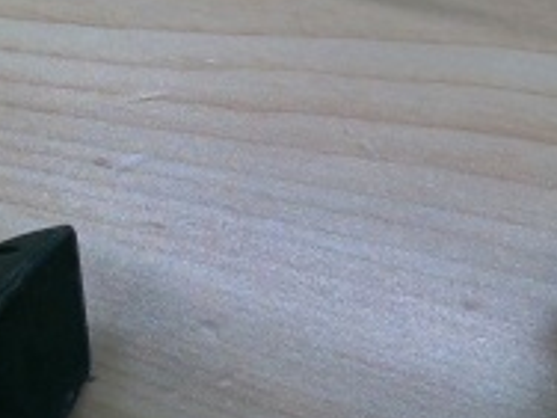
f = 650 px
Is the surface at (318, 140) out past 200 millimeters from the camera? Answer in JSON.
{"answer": false}

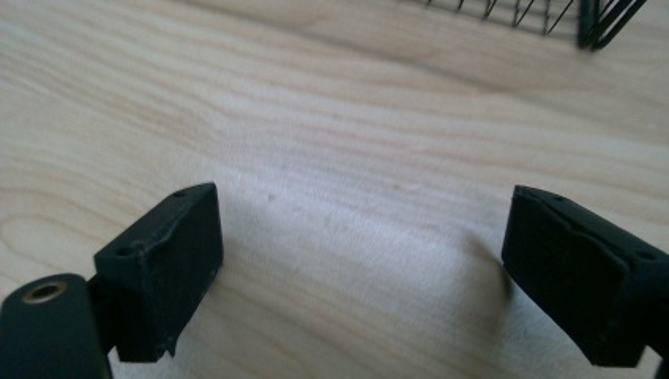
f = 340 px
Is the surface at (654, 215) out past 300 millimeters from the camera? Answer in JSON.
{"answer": false}

